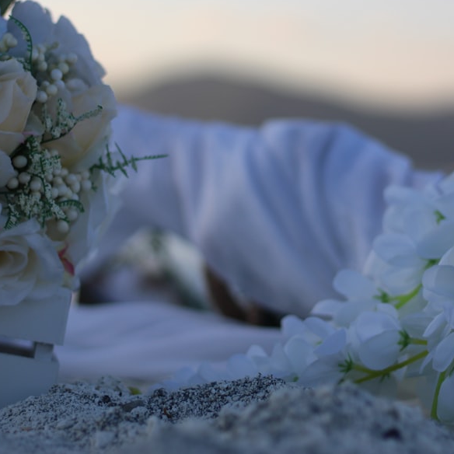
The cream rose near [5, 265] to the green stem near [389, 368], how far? 232 mm
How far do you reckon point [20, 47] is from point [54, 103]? 44 mm
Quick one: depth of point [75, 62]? 712 mm
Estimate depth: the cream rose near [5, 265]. 693 mm
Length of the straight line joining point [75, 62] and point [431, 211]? 242 mm
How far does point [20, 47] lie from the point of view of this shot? 708 mm
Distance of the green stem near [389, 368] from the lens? 699 mm
